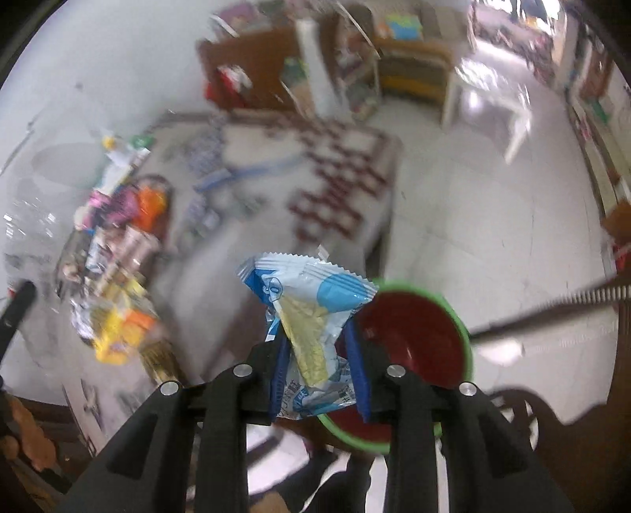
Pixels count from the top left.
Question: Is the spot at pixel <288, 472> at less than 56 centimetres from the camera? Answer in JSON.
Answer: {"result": false}

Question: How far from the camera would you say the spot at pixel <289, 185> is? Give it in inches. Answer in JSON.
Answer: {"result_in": 13.5}

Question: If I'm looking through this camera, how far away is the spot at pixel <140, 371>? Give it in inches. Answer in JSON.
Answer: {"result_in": 10.9}

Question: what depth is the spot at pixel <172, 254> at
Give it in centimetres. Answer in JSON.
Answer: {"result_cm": 34.3}

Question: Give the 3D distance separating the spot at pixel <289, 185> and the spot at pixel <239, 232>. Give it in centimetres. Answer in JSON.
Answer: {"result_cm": 9.9}

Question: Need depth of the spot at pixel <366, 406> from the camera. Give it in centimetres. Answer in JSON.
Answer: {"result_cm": 6.5}

